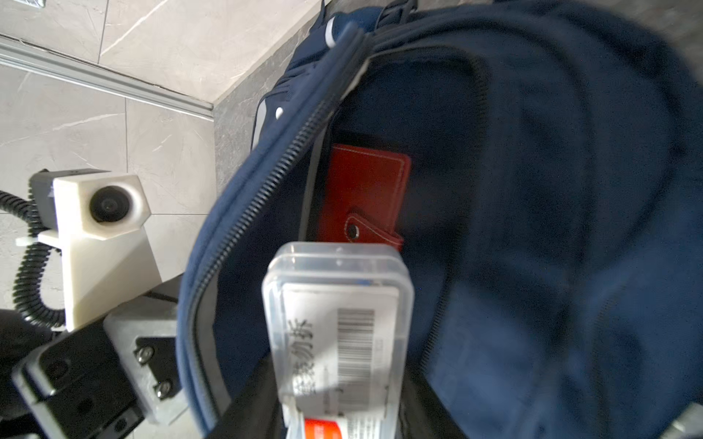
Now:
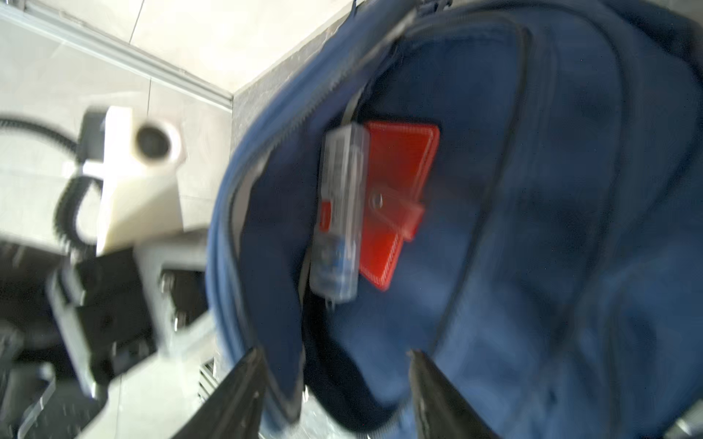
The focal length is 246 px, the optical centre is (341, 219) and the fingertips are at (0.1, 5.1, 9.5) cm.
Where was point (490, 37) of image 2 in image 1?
[448, 63]
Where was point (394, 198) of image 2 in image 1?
[370, 229]
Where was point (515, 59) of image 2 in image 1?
[475, 89]
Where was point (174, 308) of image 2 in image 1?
[156, 380]
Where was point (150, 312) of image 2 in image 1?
[131, 384]
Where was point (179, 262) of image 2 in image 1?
[154, 334]
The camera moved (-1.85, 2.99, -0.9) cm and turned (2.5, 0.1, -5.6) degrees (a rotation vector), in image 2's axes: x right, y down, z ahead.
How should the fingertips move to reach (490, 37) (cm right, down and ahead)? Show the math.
In image 1: (448, 63)
Lens distortion: small
Corrected for the turn = (448, 63) rotated by (-2.5, -0.1, 5.6) degrees = (459, 88)
Shift in y = 88 - 37 = 51 px
Pixels from centre = 88 - 219 = -131 px
Depth = (focal length * move down - pixels from centre * move ahead) / shift = (246 * 2.99 - (-131) * (-0.9)) / 51 = (735.54 - 117.9) / 51 = 617.64 / 51 = 12.1 cm
Right of the camera: about 7.3 cm
Down from the camera: about -8.4 cm
Offset = (right, down, depth) - fingertips = (7.3, -8.4, 12.1) - (0.1, 5.1, 9.5) = (7.2, -13.5, 2.6) cm
Between the fingers? no
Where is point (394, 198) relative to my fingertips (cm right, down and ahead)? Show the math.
In image 1: (370, 229)
Lens distortion: small
Corrected for the turn = (370, 229) rotated by (-2.5, -0.1, 5.6) degrees = (368, 243)
Shift in y = 243 - 198 = 45 px
Pixels from centre = 243 - 219 = 24 px
Depth = (focal length * move down - pixels from centre * move ahead) / shift = (246 * 2.99 - 24 * (-0.9)) / 45 = (735.54 - (-21.6)) / 45 = 757.14 / 45 = 16.8 cm
Right of the camera = (x - centre x) * depth / focal length = (394 - 341) * 16.8 / 246 = 3.6 cm
Down from the camera = (y - centre y) * depth / focal length = (198 - 219) * 16.8 / 246 = -1.4 cm
Offset = (right, down, depth) - fingertips = (3.6, -1.4, 16.8) - (0.1, 5.1, 9.5) = (3.5, -6.5, 7.3) cm
Between the fingers? no
